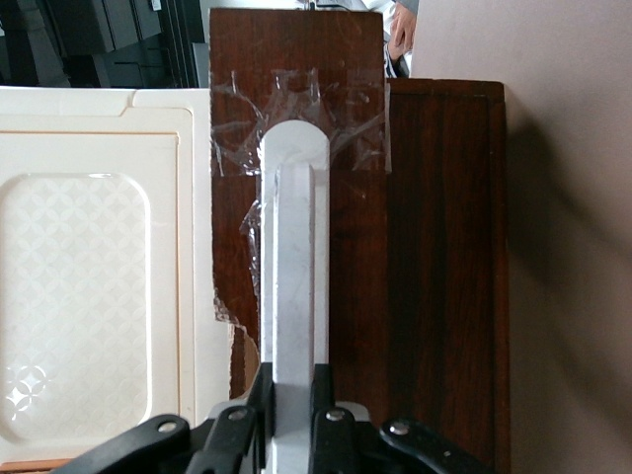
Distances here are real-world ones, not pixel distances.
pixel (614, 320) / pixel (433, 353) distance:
4.7 inches
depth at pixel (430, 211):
11.2 inches
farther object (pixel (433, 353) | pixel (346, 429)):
pixel (433, 353)
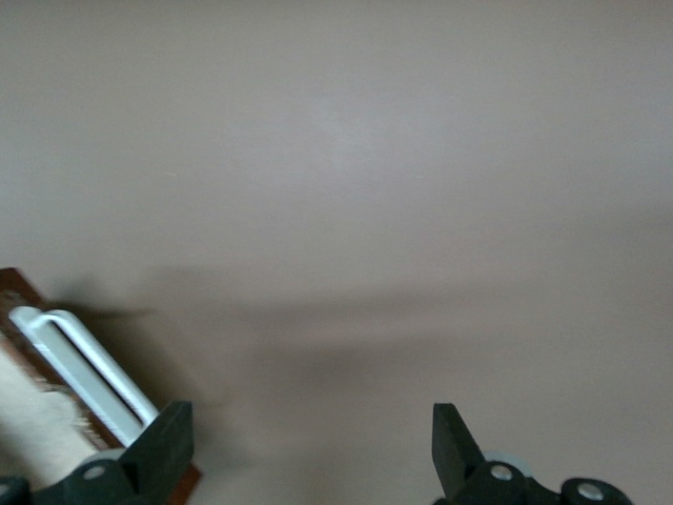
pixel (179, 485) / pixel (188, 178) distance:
14.5 inches
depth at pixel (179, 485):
17.3 inches
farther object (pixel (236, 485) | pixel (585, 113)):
pixel (236, 485)
